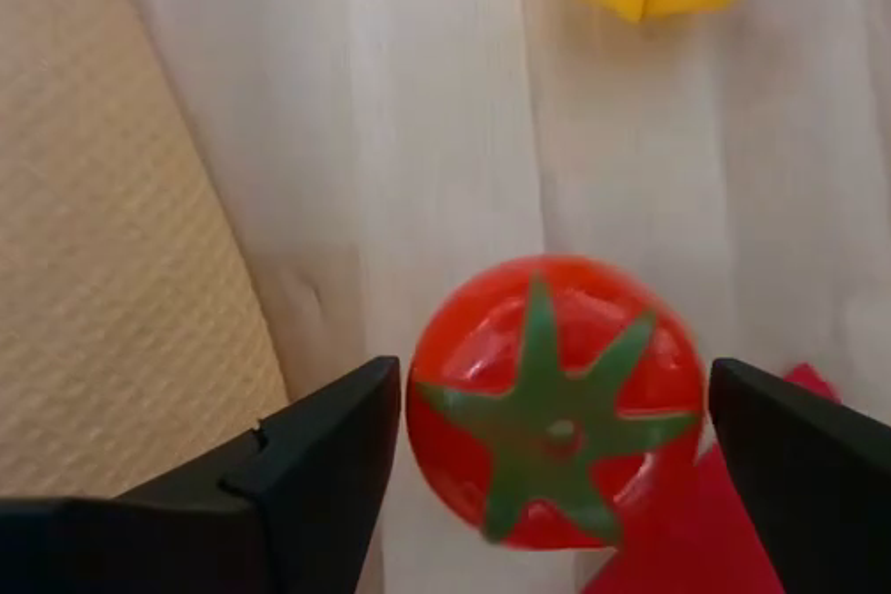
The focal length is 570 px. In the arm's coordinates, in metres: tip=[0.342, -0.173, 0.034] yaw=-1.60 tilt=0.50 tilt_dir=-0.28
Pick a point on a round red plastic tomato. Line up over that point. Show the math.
Round red plastic tomato: at (557, 382)
Going straight down, the gripper lands at: (558, 380)
Gap right in the image: about -0.004 m
Gap up in the image: about 0.000 m
Image right, in the arm's axes = (cos(yaw), sin(yaw)) = (cos(-1.60), sin(-1.60)) = (-0.029, -1.000)
Image up, in the arm's axes = (-sin(yaw), cos(yaw)) = (1.000, -0.029)
Move = gap right * image right + gap up * image up = -0.004 * (-0.029, -1.000) + 0.000 * (1.000, -0.029) = (0.000, 0.004) m
New position = tip + move = (0.342, -0.173) + (0.000, 0.004) = (0.342, -0.169) m
Length of the move = sqrt(0.000^2 + 0.004^2) = 0.004 m
Already lined up (within 0.02 m)? 0.004 < 0.02, so yes
